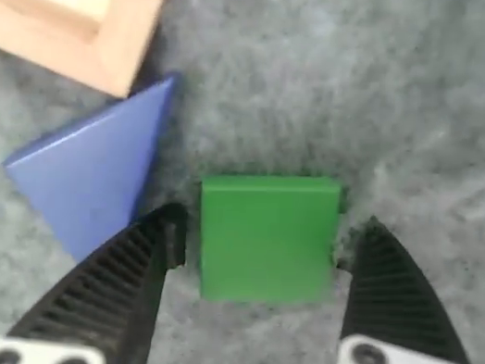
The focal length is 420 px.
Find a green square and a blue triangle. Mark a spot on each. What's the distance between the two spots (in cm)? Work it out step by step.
Green square: at (270, 237), depth: about 11.1 cm
Blue triangle: at (94, 171), depth: about 10.3 cm
Gap in the image plane: about 4.8 cm
Depth gap = 11.1 - 10.3 = 0.8 cm
Straight-line distance = sqrt(gap in the image plane^2 + depth gap^2) = sqrt(4.8^2 + 0.8^2) = 4.9 cm
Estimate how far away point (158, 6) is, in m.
0.09
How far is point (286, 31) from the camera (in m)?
0.10
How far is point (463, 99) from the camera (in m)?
0.10
